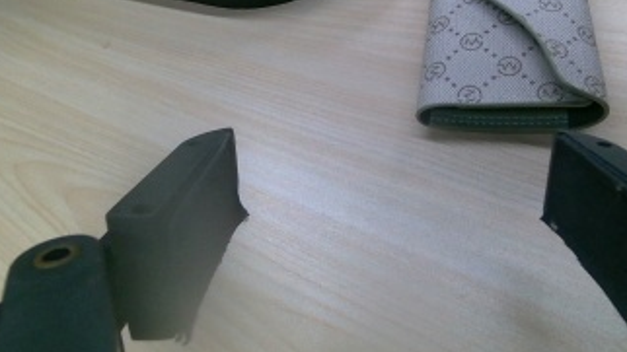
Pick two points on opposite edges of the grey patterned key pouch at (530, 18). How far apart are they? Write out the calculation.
Real size ≈ 6.0 cm
Edge pixels: (431, 18), (590, 18)
Apparent size = 590 - 431 = 159 px
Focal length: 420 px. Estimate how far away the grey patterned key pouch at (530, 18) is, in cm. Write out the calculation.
Distance from the camera = focal length · real size / apparent size = 420 · 6.0 / 159 = 15.8 cm
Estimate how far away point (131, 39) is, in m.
0.25
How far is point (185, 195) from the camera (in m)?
0.07
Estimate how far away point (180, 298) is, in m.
0.07
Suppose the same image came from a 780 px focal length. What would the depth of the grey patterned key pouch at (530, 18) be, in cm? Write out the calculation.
Distance from the camera = focal length · real size / apparent size = 780 · 6.0 / 159 = 29.4 cm
